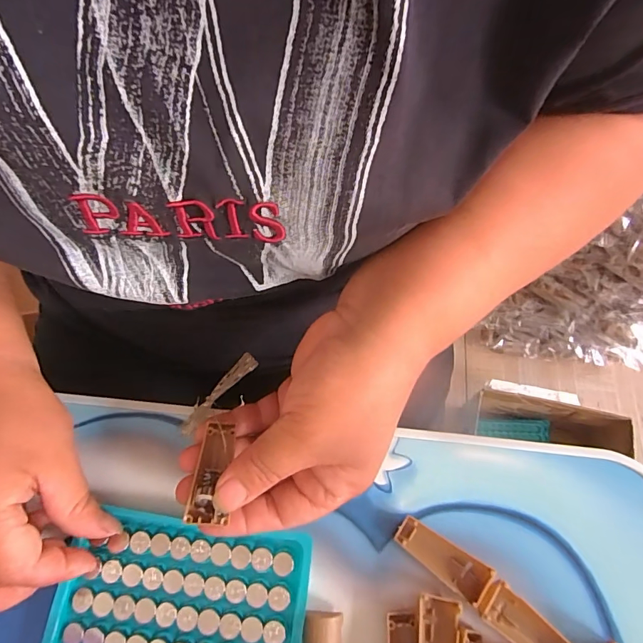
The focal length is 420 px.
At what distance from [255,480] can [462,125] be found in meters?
0.175

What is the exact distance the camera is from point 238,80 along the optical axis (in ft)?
0.487

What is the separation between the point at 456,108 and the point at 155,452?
0.242 m

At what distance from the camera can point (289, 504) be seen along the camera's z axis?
7.98 inches

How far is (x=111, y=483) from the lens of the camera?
24.4cm

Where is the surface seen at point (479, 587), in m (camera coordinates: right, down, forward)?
(0.082, 0.140, 0.213)

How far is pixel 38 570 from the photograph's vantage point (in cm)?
18.5

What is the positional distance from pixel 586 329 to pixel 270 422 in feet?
2.172

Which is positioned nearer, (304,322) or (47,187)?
(47,187)

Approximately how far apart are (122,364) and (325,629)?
234 mm

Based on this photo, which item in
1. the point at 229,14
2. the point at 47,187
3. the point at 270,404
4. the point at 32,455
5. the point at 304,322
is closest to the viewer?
the point at 229,14

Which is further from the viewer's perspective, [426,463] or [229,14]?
[426,463]

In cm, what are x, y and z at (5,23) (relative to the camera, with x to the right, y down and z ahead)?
(-10.1, -9.4, 13.6)

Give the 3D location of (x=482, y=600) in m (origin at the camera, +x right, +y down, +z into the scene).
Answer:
(0.081, 0.141, 0.205)

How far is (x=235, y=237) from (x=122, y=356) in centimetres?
19.4

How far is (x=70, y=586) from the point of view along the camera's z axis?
216 mm

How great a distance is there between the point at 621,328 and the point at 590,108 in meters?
0.579

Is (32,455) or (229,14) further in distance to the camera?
(32,455)

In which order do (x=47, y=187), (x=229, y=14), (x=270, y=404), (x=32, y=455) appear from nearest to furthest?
(x=229, y=14) < (x=47, y=187) < (x=32, y=455) < (x=270, y=404)

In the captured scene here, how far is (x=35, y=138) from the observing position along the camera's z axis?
0.151 metres

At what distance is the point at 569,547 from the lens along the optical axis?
223mm

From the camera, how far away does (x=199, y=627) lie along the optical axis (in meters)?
0.206

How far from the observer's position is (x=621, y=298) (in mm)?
627
